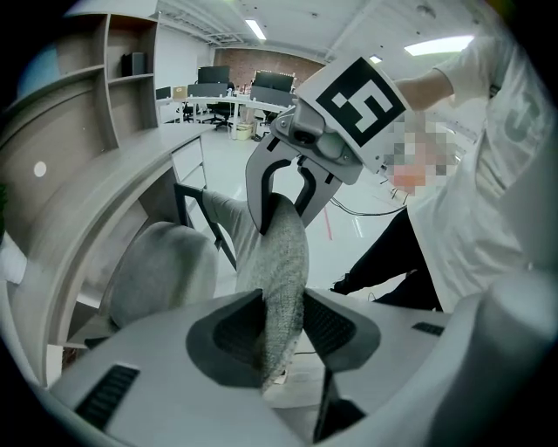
[request] i need the depth for the point at (x=330, y=283)
[reply] 0.951 m
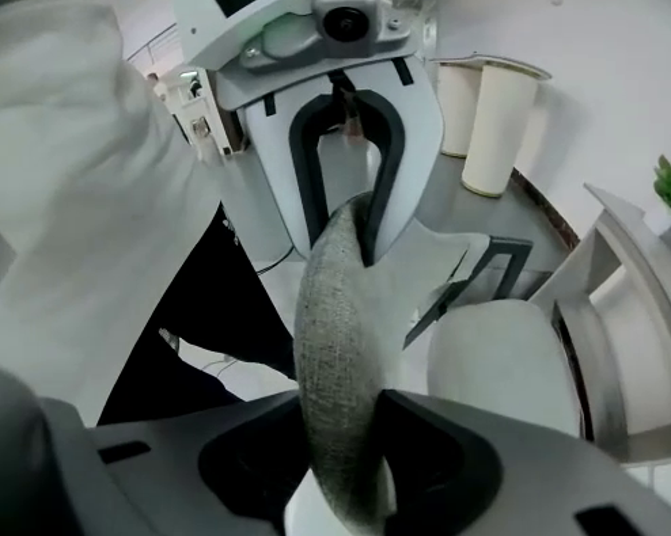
[request] i need the depth for the point at (x=310, y=230)
[reply] 0.110 m
